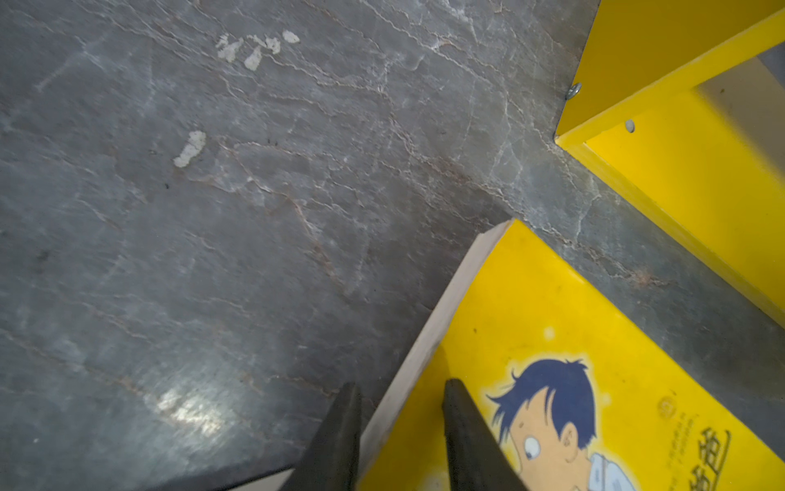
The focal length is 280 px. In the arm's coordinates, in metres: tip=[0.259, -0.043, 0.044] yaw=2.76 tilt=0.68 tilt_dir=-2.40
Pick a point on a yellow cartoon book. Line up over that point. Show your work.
Yellow cartoon book: at (598, 415)
Going straight down, the gripper lands at: (395, 401)
Offset right in the image ≈ 0.082 m
Offset up in the image ≈ -0.012 m
Image right, in the arm's axes = (cos(yaw), sin(yaw)) = (cos(2.76), sin(2.76)) = (-0.928, 0.372)
Image up, in the arm's axes = (-sin(yaw), cos(yaw)) = (-0.372, -0.928)
Move = offset right × image right + offset up × image up = 0.082 × (-0.928, 0.372) + (-0.012) × (-0.372, -0.928) = (-0.072, 0.042) m
Target = tip + move = (0.259, -0.043) + (-0.072, 0.042) = (0.187, -0.001) m
Length of the move = √((-0.072)² + 0.042²) = 0.083 m
Lined up before moving (within 0.02 m)? 0.083 ≥ 0.02, so no
